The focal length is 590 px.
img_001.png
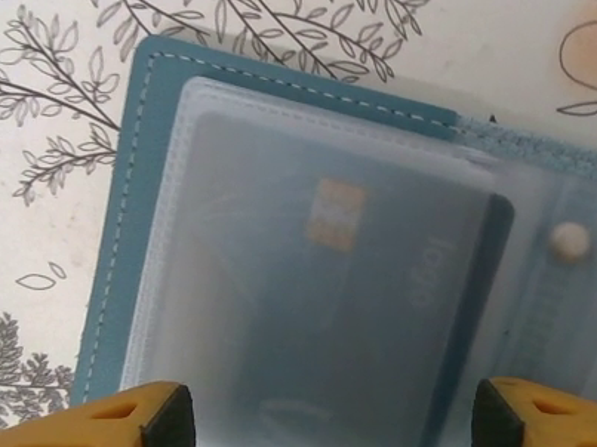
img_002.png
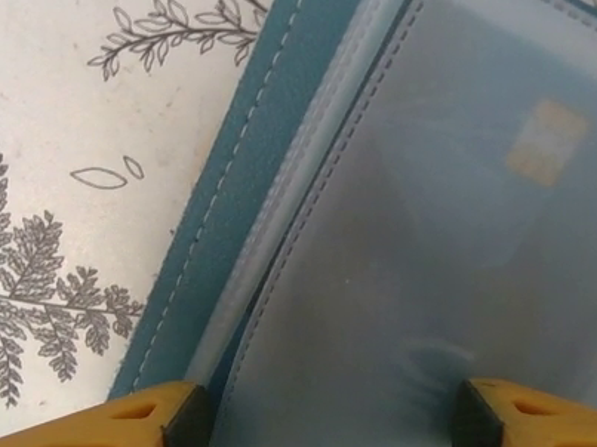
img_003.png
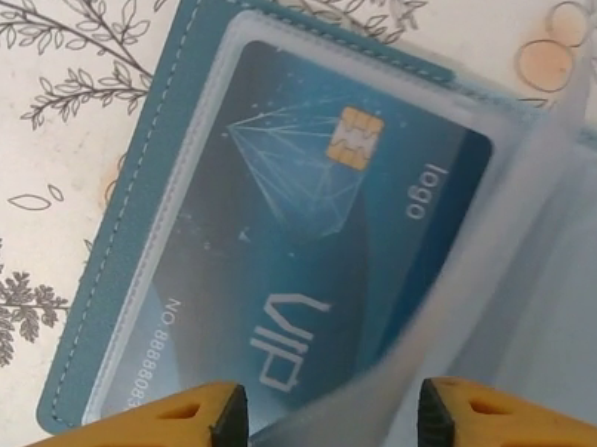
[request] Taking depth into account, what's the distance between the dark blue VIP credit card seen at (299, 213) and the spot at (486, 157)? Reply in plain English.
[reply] Just about 40 mm.
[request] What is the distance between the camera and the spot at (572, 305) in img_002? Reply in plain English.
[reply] Looks like 92 mm.
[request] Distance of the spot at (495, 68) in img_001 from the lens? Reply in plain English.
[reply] 93 mm or so.
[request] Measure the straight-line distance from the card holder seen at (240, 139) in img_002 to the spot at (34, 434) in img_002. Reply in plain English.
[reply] Around 50 mm, point to point.
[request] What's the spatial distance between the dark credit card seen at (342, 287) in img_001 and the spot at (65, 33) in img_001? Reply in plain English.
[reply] I get 73 mm.
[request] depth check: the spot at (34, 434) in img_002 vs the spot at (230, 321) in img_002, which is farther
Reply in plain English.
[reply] The spot at (230, 321) in img_002 is further.
